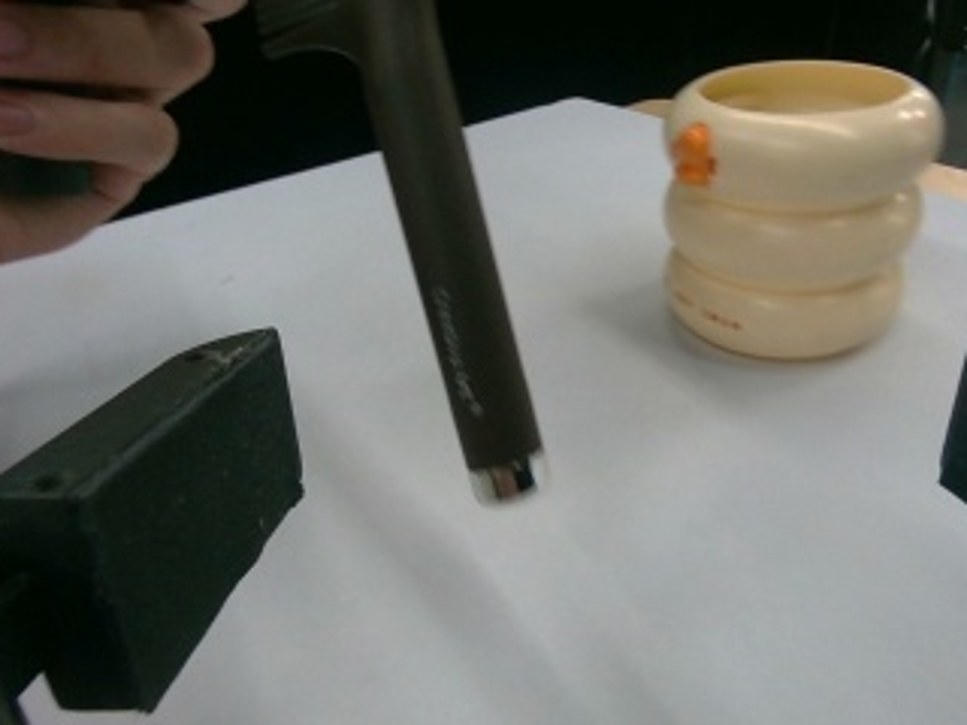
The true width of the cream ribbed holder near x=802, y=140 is 9.6 cm.
